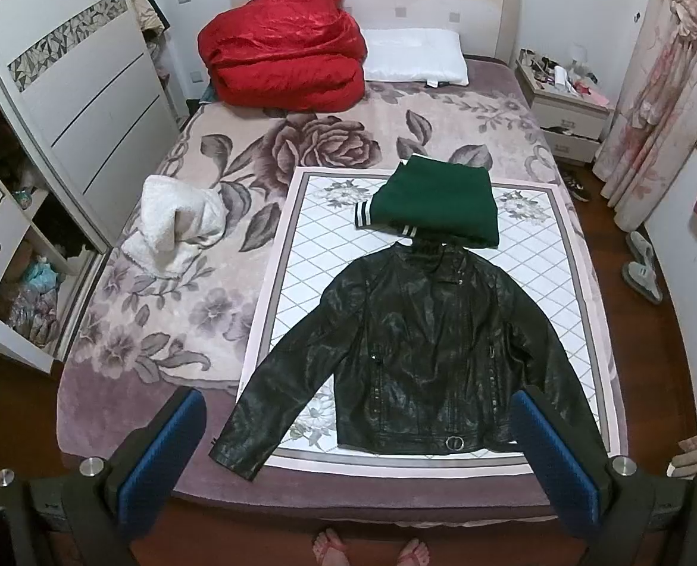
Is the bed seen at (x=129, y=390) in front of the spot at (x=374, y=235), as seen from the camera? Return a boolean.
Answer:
true
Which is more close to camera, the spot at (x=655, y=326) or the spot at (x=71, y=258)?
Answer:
the spot at (x=655, y=326)
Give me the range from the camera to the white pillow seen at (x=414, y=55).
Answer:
146.3 centimeters
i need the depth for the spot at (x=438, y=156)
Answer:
119.7 centimeters
